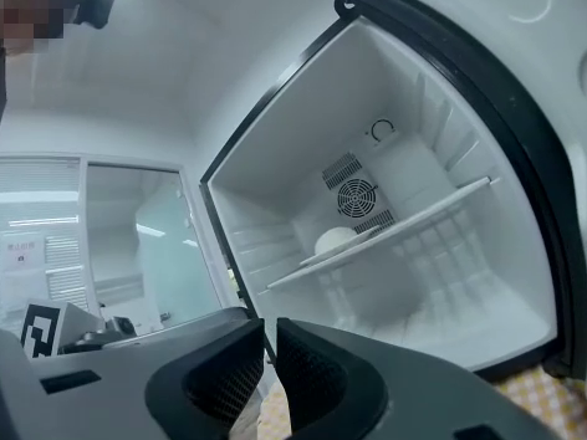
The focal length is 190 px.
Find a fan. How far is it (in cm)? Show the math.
Location: (358, 194)
Edges: (337, 198), (376, 198)
Size in pixels = 376 - 337 = 39 px
Physical size ≈ 8.0 cm
Distance from the camera = focal length * physical size / size in pixels = 190 * 8.0 / 39 = 39.0 cm
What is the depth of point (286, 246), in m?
0.427
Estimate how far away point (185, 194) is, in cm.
173.7
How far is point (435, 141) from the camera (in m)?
0.213
